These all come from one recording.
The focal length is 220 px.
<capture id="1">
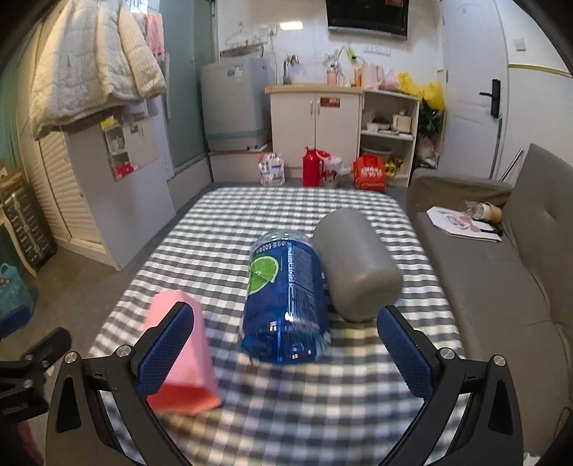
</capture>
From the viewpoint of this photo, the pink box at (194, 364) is 12.0cm away.
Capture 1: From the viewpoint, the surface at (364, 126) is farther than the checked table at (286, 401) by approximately 147.7cm.
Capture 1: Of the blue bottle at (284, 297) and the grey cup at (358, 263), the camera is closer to the blue bottle.
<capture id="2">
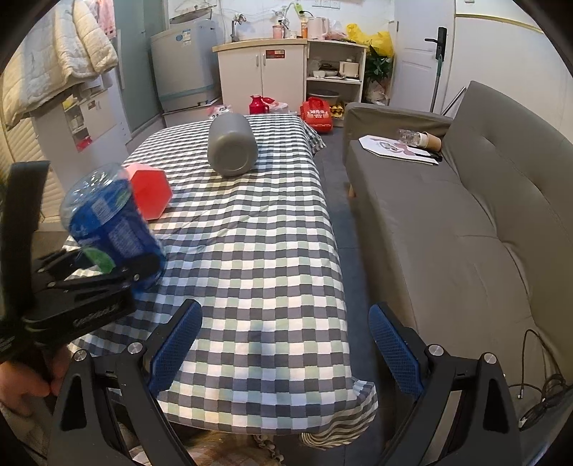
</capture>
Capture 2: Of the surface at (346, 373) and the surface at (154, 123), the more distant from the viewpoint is the surface at (154, 123).
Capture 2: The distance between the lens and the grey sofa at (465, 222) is 52.8cm.
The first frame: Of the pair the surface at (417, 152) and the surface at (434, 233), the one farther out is the surface at (417, 152).
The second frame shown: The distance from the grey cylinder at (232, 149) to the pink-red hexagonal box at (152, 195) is 11.6cm.
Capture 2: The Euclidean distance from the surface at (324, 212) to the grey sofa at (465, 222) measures 59.6cm.
